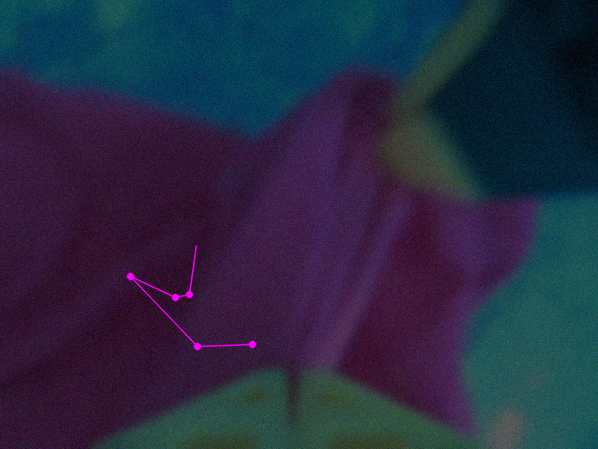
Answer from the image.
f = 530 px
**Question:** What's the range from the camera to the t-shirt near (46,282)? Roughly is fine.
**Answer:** 0.23m.

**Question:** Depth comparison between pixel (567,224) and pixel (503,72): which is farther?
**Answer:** Pixel (567,224).

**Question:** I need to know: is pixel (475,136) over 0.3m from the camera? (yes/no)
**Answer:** No.

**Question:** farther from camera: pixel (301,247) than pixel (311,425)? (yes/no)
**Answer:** Yes.

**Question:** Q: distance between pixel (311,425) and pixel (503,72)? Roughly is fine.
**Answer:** 0.11m.

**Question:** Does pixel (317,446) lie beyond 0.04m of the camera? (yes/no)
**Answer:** Yes.

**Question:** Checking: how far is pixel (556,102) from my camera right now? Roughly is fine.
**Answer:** 0.14m.

